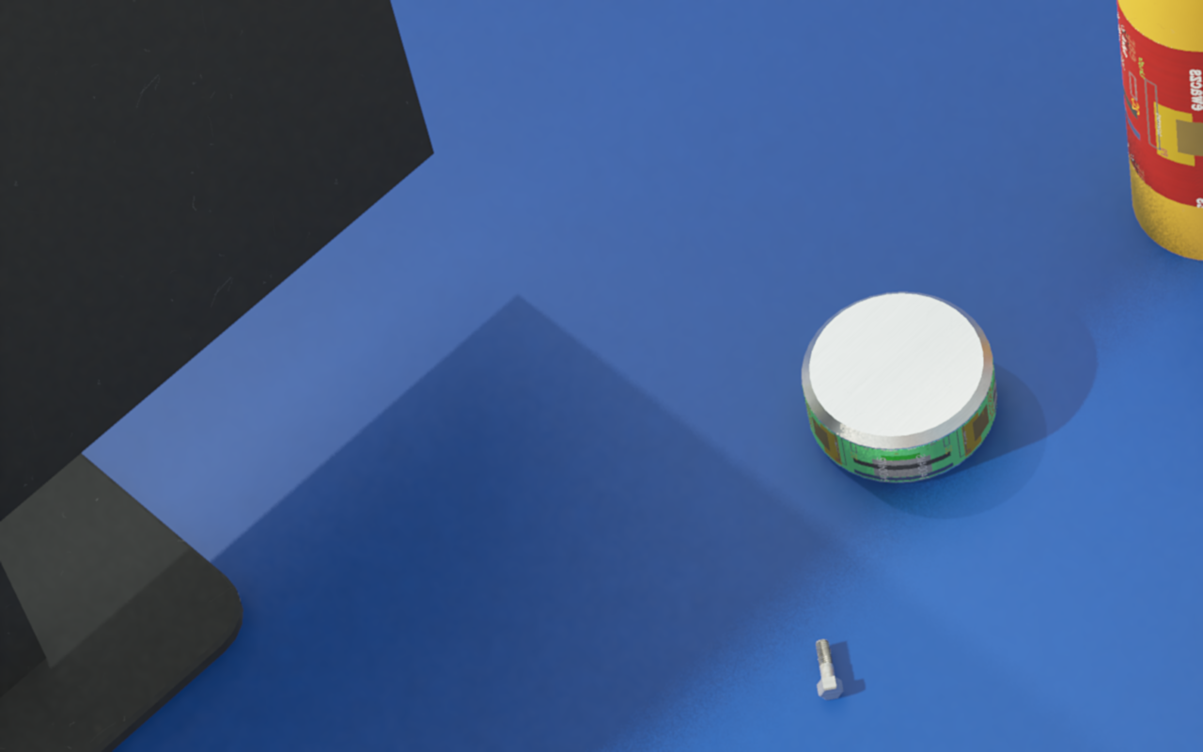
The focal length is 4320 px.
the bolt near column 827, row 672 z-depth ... 1.86m
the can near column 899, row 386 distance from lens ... 1.90m
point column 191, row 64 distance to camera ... 1.80m
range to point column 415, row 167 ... 1.96m
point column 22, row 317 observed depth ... 1.82m
